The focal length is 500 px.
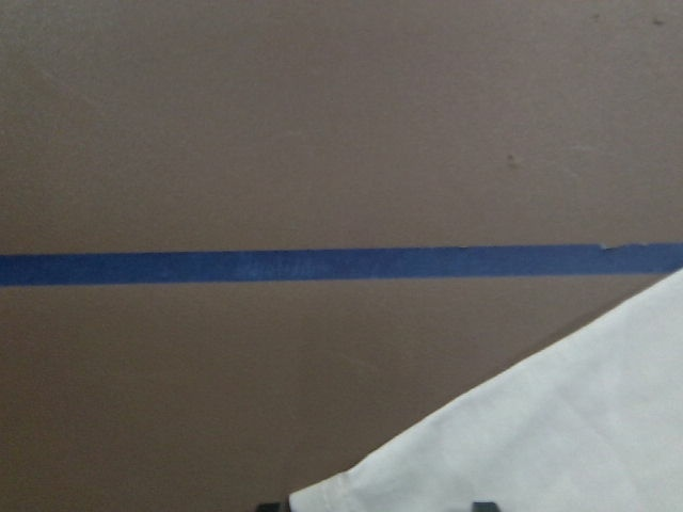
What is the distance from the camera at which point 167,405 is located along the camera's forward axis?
5.94 inches

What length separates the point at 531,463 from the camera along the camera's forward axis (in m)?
0.150

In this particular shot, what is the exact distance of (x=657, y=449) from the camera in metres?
0.151

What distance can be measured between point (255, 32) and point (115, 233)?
78mm

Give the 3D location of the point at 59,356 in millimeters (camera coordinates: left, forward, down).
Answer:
(86, 151, 30)

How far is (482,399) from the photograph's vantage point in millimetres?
152

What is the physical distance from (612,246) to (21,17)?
0.203 metres

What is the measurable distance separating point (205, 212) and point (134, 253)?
25 millimetres

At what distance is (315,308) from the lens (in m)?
0.154

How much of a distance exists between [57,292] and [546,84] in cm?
16.8

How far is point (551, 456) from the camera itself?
0.150 metres

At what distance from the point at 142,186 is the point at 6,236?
1.76 inches

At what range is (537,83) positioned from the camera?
16.0 centimetres

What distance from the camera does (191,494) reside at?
0.149 meters

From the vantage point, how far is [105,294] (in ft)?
0.502

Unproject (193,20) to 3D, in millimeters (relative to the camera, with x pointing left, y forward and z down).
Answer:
(48, 160, -77)

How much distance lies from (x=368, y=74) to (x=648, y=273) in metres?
0.109

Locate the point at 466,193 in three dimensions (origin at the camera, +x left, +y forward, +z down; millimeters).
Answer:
(-39, 157, -21)
